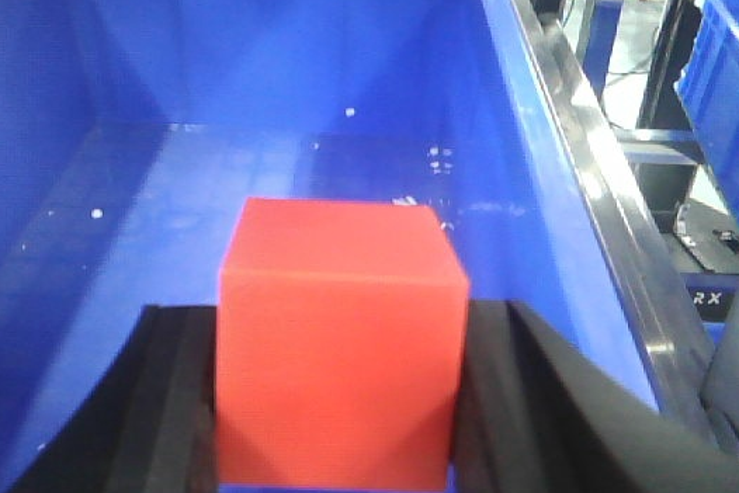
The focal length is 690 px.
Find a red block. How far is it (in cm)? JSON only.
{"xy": [340, 342], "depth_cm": 9.8}
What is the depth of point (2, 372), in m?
0.406
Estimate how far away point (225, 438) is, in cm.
10.2
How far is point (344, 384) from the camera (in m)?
0.101
